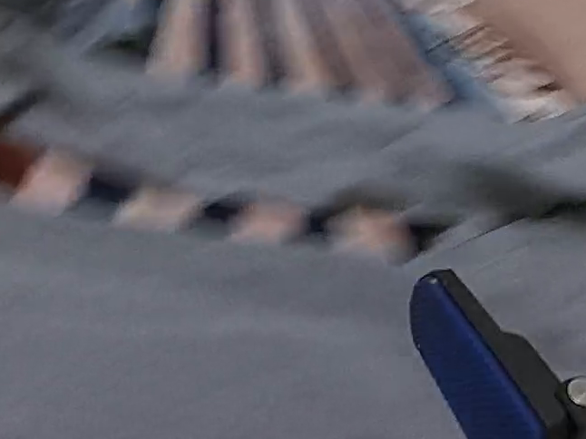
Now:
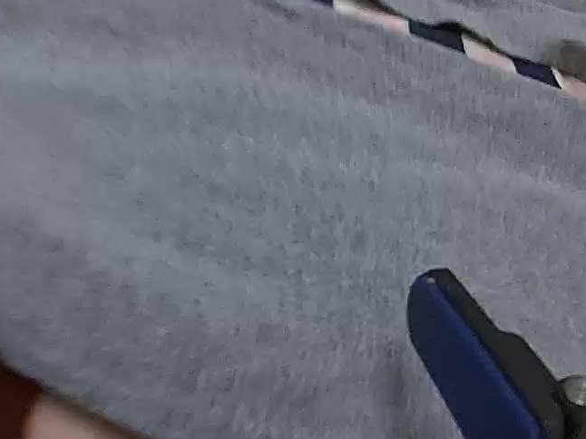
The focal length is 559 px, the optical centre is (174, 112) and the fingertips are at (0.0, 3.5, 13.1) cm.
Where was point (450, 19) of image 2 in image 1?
[238, 192]
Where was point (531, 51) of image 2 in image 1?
[323, 198]
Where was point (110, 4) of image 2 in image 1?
out of view
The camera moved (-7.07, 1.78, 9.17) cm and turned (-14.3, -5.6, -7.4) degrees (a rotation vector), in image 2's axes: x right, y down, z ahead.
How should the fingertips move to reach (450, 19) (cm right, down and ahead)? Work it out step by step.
Same point in image 1: (238, 192)
Lens distortion: too large to triangulate
Depth ≈ 25.7 cm
Right of the camera ≈ 14.0 cm
Down from the camera ≈ -4.7 cm
From the fingertips = (right, down, depth) - fingertips = (14.0, -4.7, 25.7) - (0.0, 3.5, 13.1) = (14.0, -8.2, 12.6) cm
Is that point where the fingertips would close? no
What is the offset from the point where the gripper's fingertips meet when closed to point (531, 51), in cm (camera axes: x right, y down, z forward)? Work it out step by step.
Same point in image 1: (323, 198)
Lens distortion: too large to triangulate
Depth ≈ 25.5 cm
Right of the camera ≈ 19.2 cm
Down from the camera ≈ -3.3 cm
From the fingertips = (right, down, depth) - fingertips = (19.2, -3.3, 25.5) - (0.0, 3.5, 13.1) = (19.2, -6.8, 12.4) cm
Is that point where the fingertips would close? no
